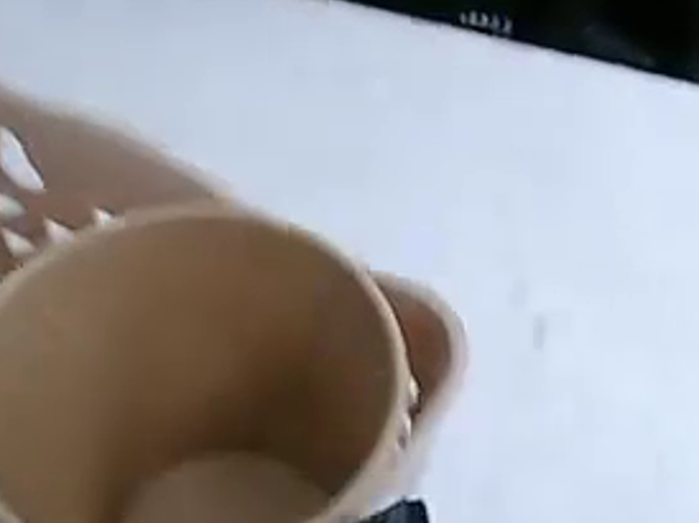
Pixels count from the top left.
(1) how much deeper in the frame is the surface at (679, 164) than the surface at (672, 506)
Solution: 81 mm
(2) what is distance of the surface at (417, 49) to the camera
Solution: 467 mm
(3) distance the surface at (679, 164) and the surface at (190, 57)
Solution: 191 mm
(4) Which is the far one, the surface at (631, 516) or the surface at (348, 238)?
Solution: The surface at (348, 238)
